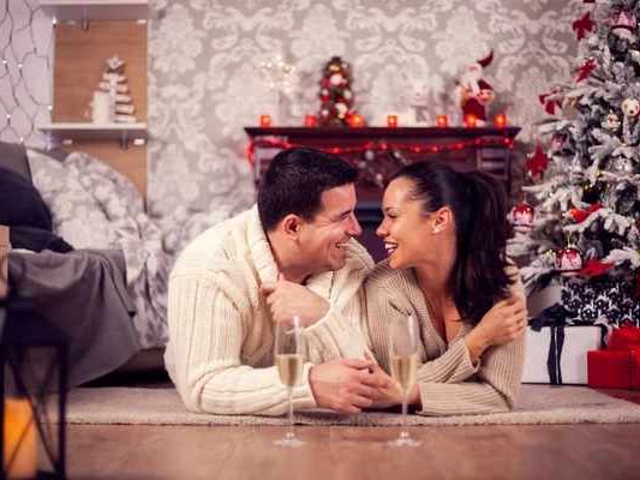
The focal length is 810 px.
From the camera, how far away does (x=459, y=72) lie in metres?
4.88

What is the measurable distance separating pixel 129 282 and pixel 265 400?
1596mm

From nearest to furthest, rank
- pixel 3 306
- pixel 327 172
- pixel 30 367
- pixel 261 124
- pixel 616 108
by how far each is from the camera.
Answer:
pixel 3 306, pixel 30 367, pixel 327 172, pixel 616 108, pixel 261 124

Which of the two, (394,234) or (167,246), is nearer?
(394,234)

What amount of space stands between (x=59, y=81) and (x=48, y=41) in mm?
257

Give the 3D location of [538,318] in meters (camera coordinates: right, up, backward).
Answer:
(0.91, -0.33, -3.35)

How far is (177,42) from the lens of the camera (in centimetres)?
494

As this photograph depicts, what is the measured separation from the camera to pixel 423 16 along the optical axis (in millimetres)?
4923

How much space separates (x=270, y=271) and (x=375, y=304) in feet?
1.01

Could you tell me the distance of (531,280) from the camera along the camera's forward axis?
150 inches

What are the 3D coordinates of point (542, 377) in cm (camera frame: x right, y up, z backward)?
(91, -56, -329)

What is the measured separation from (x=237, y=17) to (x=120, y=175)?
122 cm

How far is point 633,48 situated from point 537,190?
78 cm

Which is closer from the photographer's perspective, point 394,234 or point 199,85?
point 394,234

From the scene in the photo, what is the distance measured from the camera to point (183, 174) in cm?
491

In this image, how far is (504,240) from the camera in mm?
2112

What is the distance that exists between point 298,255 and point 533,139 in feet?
10.2

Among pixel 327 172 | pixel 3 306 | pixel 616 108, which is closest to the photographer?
pixel 3 306

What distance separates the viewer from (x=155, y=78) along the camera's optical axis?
194 inches

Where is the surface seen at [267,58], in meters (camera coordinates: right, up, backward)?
(-0.32, 1.10, -4.91)

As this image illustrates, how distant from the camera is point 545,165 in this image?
4089mm

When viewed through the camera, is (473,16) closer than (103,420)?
No

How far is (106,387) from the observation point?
3162 mm
